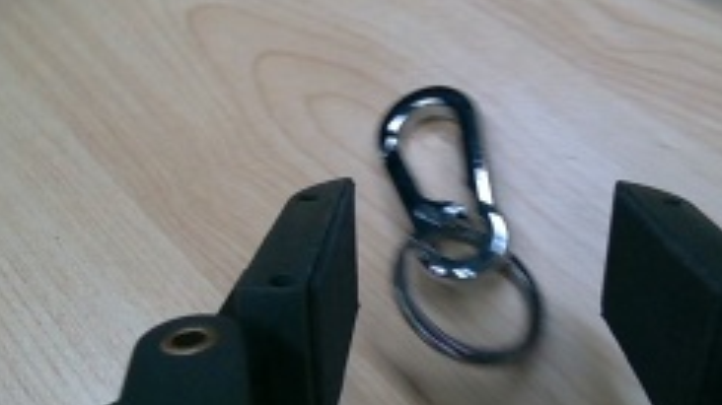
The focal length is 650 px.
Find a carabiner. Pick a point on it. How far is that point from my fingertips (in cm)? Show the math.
Where the fingertips would meet: pixel (481, 247), depth ≈ 11.2 cm
Carabiner: pixel (442, 220), depth ≈ 12.6 cm
Ahead = object depth − fingertip depth = 12.6 − 11.2 = 1.4 cm
Right of the fingertips ≈ -0.7 cm
Down from the fingertips ≈ -0.4 cm
Total distance = √(ahead² + right² + down²) = √(1.4² + (-0.7)² + (-0.4)²) = 1.6 cm
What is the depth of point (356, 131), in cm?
14.8
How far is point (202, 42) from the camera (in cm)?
16.9
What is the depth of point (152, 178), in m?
0.15
